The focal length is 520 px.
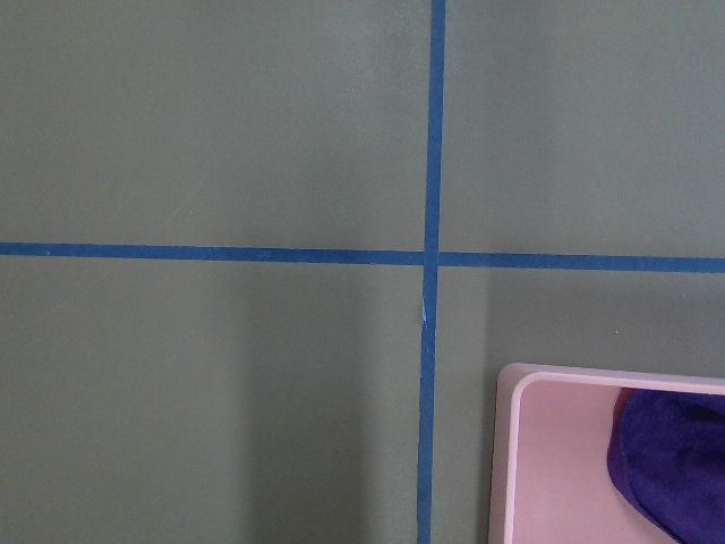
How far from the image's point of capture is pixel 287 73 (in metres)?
0.38

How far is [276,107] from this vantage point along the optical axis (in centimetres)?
38.4

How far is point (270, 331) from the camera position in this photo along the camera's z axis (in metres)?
0.38

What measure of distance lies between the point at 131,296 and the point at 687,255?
39.5 centimetres

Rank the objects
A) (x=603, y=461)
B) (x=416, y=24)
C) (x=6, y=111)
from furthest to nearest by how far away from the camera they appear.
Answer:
(x=6, y=111), (x=416, y=24), (x=603, y=461)

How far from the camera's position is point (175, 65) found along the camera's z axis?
15.44 inches

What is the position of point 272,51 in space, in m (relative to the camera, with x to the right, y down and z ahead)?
(-0.067, -0.161, 0.385)

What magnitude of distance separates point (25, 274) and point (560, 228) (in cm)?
39.7

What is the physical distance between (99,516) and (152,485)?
0.156 feet

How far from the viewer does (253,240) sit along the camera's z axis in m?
0.38

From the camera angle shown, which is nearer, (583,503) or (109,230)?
(583,503)

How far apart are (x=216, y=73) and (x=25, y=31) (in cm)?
16.0

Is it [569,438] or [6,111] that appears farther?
[6,111]

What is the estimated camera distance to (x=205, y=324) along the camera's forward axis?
0.38 metres

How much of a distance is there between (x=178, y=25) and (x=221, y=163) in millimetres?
111

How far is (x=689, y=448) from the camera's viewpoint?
0.34 m

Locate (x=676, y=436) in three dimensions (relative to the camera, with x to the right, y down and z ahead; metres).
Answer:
(0.204, 0.109, 0.340)

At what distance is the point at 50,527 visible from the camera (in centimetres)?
39.0

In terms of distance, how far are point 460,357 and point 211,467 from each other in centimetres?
19.7

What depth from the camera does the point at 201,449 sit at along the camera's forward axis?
0.38m

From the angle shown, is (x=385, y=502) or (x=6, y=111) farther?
(x=6, y=111)

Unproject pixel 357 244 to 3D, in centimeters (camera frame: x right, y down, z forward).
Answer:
(-0.5, -1.9, 37.6)

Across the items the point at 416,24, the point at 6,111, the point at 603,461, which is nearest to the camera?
the point at 603,461
